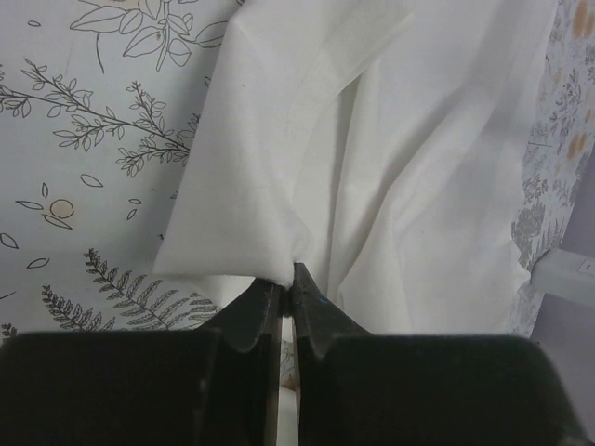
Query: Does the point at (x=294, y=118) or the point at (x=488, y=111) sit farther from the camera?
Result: the point at (x=488, y=111)
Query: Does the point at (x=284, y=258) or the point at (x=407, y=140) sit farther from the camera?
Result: the point at (x=407, y=140)
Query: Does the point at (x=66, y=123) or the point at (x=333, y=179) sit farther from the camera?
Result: the point at (x=333, y=179)
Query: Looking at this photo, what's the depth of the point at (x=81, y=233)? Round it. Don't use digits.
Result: fourteen centimetres
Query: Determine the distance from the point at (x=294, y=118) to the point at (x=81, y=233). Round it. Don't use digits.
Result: eleven centimetres
